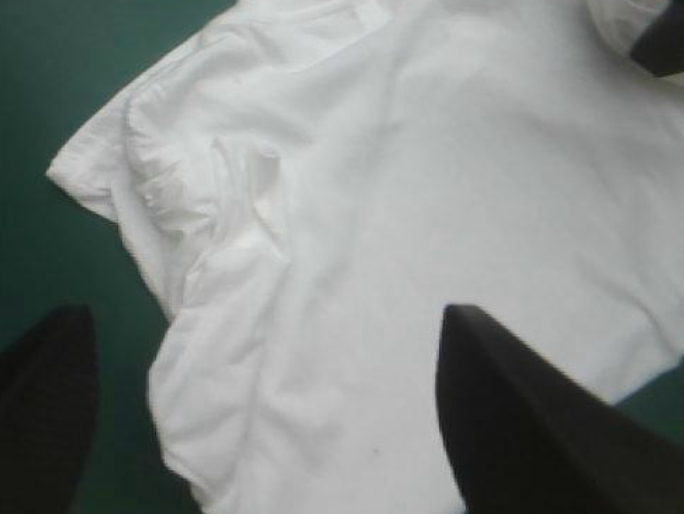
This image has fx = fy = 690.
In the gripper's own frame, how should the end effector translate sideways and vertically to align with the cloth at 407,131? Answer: 8.1 cm to the right, then 4.7 cm down
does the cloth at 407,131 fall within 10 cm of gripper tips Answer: no
